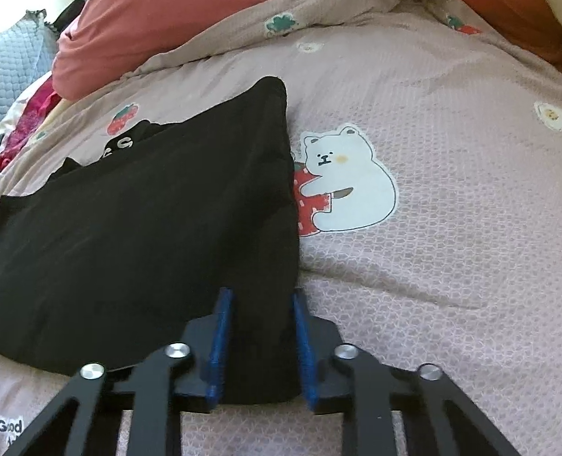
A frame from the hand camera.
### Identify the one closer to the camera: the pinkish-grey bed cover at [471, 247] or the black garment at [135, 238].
the pinkish-grey bed cover

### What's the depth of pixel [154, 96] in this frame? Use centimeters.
roughly 33.7 centimeters

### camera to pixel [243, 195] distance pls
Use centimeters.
roughly 14.8 centimeters

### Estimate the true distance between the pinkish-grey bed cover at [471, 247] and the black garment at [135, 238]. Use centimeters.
roughly 18.9 centimeters

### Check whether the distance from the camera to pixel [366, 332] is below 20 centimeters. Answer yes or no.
yes

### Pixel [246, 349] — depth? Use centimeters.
roughly 10.7 centimeters

